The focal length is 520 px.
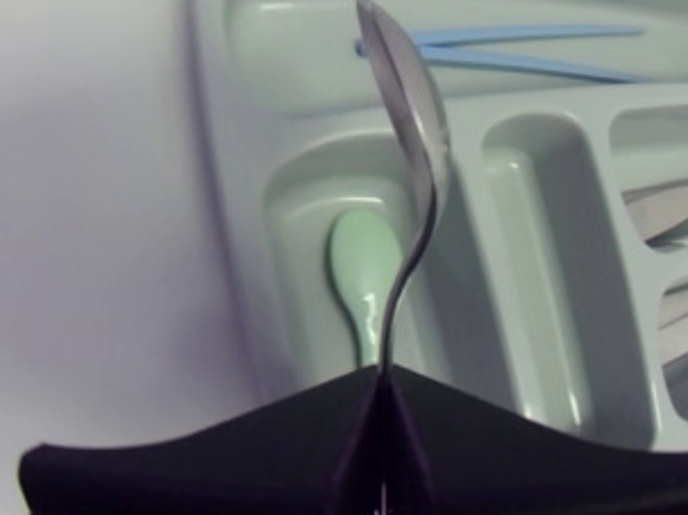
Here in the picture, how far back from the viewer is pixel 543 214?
0.179m

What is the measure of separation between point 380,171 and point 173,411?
102mm

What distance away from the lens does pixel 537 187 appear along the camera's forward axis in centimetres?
17.8

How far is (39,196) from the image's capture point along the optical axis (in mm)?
153

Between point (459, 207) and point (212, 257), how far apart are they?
8.0 centimetres

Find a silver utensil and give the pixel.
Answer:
[412,103]

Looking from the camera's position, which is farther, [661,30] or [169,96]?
[661,30]

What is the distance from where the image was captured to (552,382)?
175mm

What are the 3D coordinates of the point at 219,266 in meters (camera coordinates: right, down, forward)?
(-0.041, 0.003, 0.166)

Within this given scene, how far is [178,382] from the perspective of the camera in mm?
156

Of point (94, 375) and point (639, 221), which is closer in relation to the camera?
point (94, 375)

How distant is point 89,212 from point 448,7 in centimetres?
16.6

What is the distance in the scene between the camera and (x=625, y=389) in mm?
156

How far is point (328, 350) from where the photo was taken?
16.4 centimetres

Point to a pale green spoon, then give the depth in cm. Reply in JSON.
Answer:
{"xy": [362, 284], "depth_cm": 16.9}

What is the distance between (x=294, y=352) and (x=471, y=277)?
0.056 m

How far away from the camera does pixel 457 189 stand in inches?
5.86

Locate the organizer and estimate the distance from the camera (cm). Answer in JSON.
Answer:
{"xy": [225, 107], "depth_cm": 14.0}

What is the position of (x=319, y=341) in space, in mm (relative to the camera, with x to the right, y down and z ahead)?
(-8, 27, 164)

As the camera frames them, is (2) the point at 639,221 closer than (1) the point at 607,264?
No
